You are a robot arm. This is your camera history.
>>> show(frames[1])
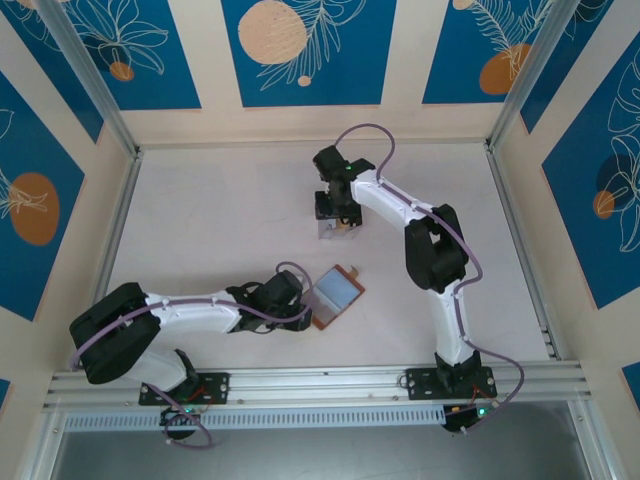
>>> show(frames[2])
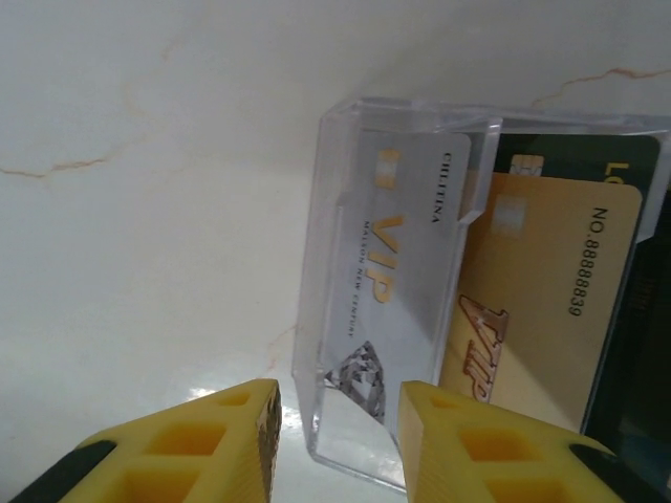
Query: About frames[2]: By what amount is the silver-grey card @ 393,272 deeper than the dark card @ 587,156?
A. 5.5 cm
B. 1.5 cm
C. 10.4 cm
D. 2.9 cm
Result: D. 2.9 cm
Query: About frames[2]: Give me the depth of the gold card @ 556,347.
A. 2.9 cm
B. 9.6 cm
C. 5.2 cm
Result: B. 9.6 cm
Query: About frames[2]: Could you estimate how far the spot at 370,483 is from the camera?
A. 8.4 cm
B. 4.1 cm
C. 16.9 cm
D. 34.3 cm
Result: C. 16.9 cm
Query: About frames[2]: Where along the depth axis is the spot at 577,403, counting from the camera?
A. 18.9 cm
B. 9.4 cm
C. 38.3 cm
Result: B. 9.4 cm
